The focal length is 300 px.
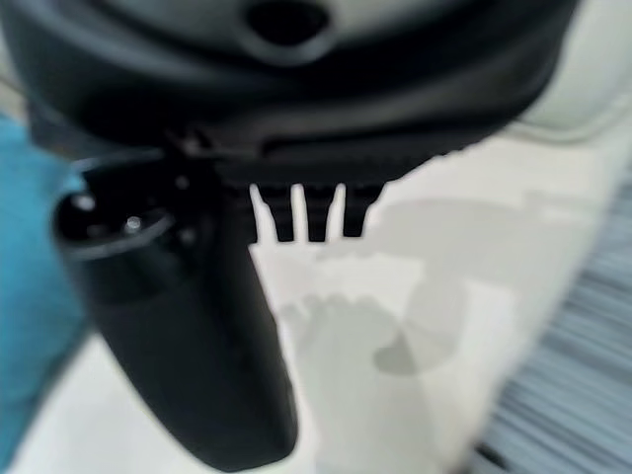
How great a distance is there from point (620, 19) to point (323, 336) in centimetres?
29.4

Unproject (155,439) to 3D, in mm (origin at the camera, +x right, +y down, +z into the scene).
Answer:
(-157, 191, 294)

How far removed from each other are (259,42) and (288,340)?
260mm

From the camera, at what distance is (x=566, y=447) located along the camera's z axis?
44.6 centimetres

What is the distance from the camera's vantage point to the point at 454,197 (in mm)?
255

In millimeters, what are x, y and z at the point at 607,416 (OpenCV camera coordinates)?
(439, 255, 439)

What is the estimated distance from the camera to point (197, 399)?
7.9 centimetres

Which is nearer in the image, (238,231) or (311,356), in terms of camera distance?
(238,231)

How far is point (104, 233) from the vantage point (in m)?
0.062

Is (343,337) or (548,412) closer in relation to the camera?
(343,337)

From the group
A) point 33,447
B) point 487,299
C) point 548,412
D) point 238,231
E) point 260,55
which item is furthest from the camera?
point 548,412

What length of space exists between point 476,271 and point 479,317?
36mm

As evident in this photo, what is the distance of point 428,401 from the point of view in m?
0.227

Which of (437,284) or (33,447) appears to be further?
(33,447)

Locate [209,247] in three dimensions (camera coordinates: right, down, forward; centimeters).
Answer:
(-2.3, 0.0, 6.5)

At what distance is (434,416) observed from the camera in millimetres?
227

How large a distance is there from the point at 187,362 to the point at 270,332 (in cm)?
2.3

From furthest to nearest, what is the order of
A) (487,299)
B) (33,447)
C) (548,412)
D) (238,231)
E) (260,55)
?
(548,412)
(33,447)
(487,299)
(238,231)
(260,55)

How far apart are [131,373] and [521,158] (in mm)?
291

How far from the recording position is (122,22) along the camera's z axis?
0.130 feet

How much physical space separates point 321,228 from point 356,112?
0.082 metres

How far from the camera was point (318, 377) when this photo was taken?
25.1cm

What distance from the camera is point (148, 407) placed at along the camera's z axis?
8.0 cm
